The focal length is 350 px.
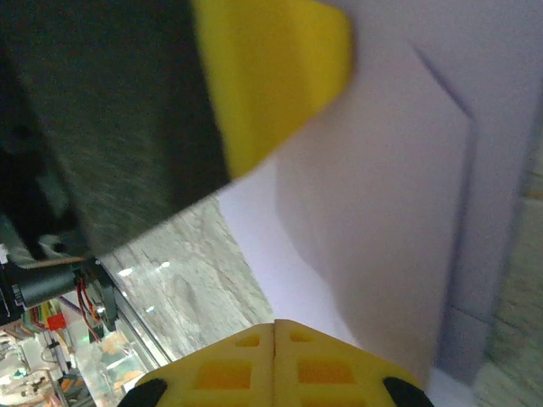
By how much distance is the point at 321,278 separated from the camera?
0.110 metres

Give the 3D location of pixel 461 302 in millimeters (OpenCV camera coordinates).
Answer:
(42, 22, 78)

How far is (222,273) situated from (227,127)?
108mm

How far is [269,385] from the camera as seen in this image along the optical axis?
0.202 ft

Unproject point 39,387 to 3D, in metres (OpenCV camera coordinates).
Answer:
(-2.353, 1.866, 3.501)

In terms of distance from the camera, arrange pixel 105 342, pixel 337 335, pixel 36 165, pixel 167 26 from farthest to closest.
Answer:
1. pixel 105 342
2. pixel 337 335
3. pixel 36 165
4. pixel 167 26

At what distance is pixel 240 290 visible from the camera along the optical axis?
0.150 meters

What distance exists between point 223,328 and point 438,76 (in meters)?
0.147

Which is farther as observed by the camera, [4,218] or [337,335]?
[337,335]

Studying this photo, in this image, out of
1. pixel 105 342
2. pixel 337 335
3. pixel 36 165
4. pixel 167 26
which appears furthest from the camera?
pixel 105 342

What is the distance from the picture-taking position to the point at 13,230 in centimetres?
7.3

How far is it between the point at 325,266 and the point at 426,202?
0.040 meters

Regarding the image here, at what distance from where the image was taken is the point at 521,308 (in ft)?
0.225

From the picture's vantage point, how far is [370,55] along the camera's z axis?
78mm

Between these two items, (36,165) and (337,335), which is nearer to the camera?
(36,165)

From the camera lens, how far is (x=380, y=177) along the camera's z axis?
0.277 feet

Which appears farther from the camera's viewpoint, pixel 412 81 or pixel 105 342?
pixel 105 342

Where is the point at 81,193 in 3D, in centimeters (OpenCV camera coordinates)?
(-3.4, -0.2, 6.3)

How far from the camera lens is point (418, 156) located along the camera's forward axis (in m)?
0.076

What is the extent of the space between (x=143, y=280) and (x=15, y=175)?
0.629 feet

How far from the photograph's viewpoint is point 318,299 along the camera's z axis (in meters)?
0.114

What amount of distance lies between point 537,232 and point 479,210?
0.010 metres

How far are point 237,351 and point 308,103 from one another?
0.177 ft
